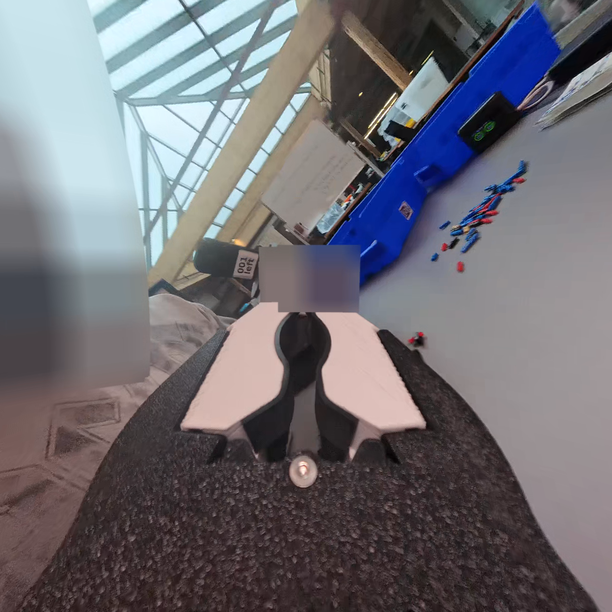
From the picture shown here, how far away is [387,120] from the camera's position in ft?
14.89

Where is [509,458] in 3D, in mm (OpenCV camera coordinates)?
(96, 72, 121)

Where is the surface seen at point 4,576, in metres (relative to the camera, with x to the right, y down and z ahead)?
(-0.169, 0.151, 0.144)

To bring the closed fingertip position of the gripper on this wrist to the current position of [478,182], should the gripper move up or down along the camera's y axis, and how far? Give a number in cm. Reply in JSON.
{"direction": "up", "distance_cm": 17.3}

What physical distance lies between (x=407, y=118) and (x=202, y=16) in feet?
13.64

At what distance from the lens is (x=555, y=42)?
18.05 inches

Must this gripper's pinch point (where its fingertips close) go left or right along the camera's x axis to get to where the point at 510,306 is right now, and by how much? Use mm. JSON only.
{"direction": "right", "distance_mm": 145}

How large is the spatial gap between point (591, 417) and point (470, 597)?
0.12 m

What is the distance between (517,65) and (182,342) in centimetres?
74.7

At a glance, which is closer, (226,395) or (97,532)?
(97,532)

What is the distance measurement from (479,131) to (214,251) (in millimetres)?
504

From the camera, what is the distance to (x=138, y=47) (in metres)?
4.50

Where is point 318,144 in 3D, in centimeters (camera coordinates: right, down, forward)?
(11.8, -147.6, 234.2)

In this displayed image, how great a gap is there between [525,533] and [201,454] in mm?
65

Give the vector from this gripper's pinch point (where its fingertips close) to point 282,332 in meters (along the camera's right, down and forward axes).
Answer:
(-0.009, 0.025, -0.056)

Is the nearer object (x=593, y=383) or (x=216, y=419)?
(x=216, y=419)

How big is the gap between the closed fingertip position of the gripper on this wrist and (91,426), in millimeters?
219

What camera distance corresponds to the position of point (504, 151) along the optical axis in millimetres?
389

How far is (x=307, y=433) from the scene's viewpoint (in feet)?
0.99

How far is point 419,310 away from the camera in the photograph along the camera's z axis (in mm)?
281

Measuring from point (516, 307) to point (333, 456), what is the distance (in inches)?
7.40

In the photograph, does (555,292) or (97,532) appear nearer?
(97,532)

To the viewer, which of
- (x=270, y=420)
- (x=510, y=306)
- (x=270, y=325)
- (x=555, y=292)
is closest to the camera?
(x=270, y=420)

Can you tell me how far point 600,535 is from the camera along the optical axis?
0.09 metres

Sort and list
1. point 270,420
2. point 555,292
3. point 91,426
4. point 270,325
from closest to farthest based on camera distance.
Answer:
point 270,420, point 270,325, point 555,292, point 91,426

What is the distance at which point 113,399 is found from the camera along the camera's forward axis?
236 mm

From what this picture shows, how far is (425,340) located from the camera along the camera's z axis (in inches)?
9.30
